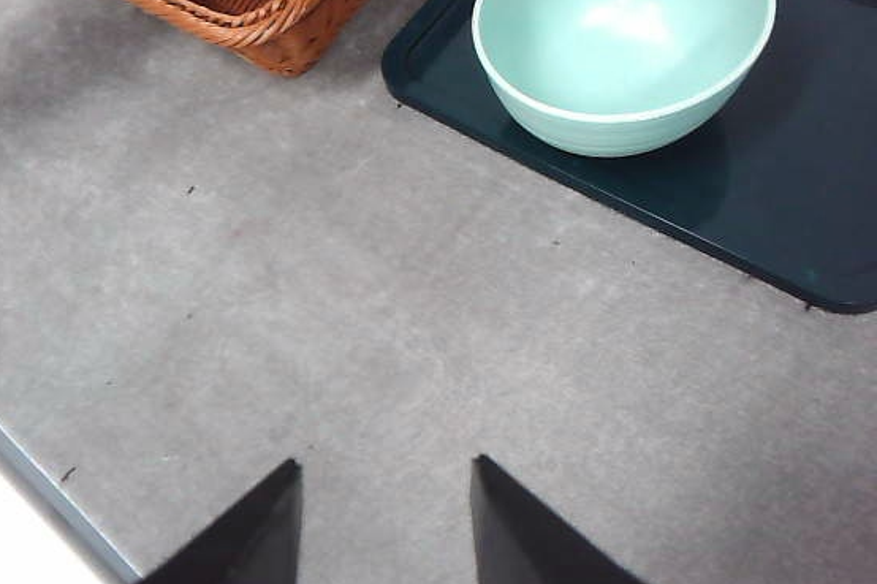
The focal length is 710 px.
> How much do the fingers need to go left or right to get in line with the bowl seen at x=624, y=35?
1. 5 in left
2. 5 in right
2
> Along the gripper's forward direction, how far do the fingertips have left to the bowl seen at x=624, y=35?
1. 17 in
2. 11 in
3. 7 in
4. 4 in
2
> Looking at this wrist-camera photo, should the end effector go up or down to be pointed right at the bowl seen at x=624, y=35?
1. up
2. down
1
